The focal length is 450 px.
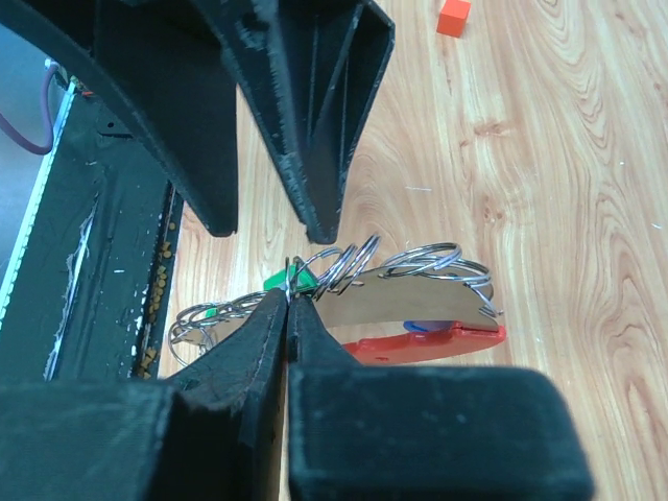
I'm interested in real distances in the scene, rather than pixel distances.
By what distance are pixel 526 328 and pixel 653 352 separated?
0.094 meters

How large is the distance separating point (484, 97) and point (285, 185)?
1.202ft

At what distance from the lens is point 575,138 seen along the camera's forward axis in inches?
16.83

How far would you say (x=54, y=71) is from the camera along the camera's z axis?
1.496 feet

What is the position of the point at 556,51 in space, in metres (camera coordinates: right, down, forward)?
(0.229, -0.205, 0.470)

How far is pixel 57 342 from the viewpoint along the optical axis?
1.139ft

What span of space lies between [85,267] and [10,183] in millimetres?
126

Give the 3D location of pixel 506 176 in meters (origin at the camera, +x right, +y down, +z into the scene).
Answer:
(0.155, -0.066, 0.412)

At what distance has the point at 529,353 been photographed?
1.151 ft

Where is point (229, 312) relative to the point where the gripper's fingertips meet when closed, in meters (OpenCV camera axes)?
(-0.027, 0.008, 0.028)

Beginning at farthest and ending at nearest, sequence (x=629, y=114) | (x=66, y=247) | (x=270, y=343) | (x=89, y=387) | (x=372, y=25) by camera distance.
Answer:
(x=629, y=114)
(x=66, y=247)
(x=372, y=25)
(x=270, y=343)
(x=89, y=387)

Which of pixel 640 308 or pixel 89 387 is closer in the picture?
pixel 89 387

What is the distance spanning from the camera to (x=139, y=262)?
1.243 ft

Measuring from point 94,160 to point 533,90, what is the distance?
43.4 centimetres

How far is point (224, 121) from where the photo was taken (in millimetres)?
185

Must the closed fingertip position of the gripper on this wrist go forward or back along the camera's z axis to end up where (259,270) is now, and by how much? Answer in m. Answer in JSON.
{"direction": "forward", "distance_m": 0.226}

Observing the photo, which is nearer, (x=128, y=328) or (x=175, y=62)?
(x=175, y=62)

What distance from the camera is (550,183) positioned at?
16.10 inches

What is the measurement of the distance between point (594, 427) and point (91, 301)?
401 mm

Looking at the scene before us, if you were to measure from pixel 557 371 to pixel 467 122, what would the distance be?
23.5cm

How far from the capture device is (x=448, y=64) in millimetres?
463

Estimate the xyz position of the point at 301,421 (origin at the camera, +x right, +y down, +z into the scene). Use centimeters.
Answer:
(-0.2, 1.2, 3.2)

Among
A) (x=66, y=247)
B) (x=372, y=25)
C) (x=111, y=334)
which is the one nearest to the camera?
(x=372, y=25)

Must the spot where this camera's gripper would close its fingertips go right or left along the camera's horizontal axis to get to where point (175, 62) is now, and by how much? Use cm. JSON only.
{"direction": "left", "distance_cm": 4.4}

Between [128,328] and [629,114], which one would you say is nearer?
[128,328]

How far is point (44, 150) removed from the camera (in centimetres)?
39.4

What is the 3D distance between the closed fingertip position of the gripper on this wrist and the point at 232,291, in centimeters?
23.1
